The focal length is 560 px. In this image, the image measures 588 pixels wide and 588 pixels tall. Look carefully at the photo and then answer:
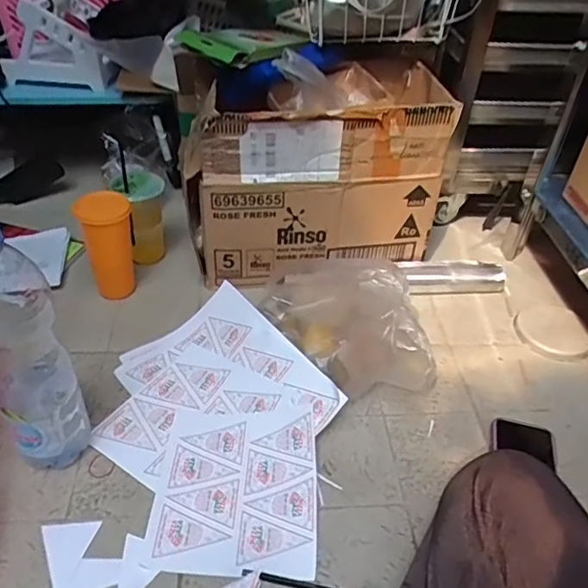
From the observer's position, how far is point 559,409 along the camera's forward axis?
78.8cm

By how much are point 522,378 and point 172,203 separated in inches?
29.06

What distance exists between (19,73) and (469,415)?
1.015 metres

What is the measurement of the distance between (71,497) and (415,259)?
635mm

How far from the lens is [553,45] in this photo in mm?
892

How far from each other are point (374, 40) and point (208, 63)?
0.268 meters

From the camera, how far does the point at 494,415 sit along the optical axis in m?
0.788

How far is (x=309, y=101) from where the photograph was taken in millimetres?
809

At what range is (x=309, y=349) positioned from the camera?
813mm

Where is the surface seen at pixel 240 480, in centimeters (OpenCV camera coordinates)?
(-6.6, 23.0, 68.7)

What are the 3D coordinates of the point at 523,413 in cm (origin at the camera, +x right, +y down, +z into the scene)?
(32.2, 16.7, 78.2)

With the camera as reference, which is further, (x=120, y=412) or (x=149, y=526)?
(x=120, y=412)

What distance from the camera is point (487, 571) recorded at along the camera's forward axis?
457mm

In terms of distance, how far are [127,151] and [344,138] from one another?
47.8 centimetres

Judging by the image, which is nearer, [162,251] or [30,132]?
[162,251]

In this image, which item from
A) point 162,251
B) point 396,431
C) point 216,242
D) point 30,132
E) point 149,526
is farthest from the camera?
point 30,132

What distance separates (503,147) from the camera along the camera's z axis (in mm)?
1020

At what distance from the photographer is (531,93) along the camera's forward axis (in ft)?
3.128

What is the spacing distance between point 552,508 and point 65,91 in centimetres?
105.8

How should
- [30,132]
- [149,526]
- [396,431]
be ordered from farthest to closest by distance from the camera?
[30,132] > [396,431] > [149,526]

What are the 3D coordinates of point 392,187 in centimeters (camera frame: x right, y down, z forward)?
(15.5, -16.7, 87.3)

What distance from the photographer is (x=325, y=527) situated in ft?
2.133
